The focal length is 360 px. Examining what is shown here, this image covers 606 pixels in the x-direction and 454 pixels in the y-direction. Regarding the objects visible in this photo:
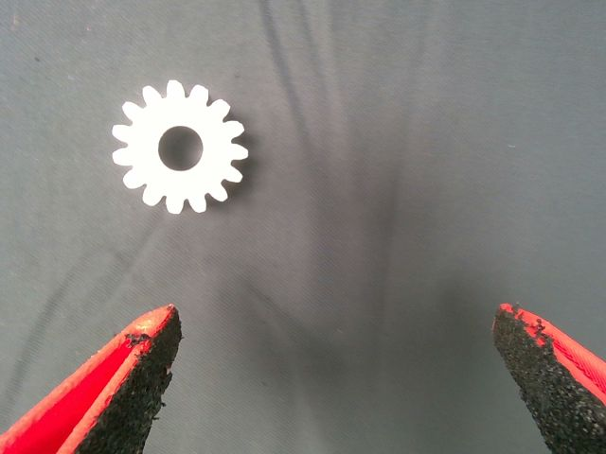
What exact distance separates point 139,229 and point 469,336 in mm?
153

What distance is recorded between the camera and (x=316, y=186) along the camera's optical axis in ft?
0.502

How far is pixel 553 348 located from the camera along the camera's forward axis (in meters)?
0.076

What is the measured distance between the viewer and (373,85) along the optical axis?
0.150 meters

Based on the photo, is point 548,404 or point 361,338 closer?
point 548,404

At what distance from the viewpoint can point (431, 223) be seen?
0.523ft

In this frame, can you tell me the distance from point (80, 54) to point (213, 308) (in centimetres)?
11.2

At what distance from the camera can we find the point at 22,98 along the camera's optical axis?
13.5 centimetres

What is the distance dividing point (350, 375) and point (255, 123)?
119 mm

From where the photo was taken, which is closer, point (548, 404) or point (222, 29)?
point (548, 404)

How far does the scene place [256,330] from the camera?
0.522 feet

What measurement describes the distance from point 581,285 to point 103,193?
8.46 inches

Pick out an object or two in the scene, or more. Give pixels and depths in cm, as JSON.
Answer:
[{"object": "gear", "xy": [179, 144], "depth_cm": 13.9}]

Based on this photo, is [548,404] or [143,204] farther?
[143,204]

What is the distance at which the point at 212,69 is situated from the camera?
0.464ft

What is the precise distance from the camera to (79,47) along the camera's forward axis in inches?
5.31

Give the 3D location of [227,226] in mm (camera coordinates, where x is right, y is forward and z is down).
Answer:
(-34, 152, 2)

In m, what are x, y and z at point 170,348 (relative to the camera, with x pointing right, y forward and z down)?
(-0.034, 0.089, 0.031)
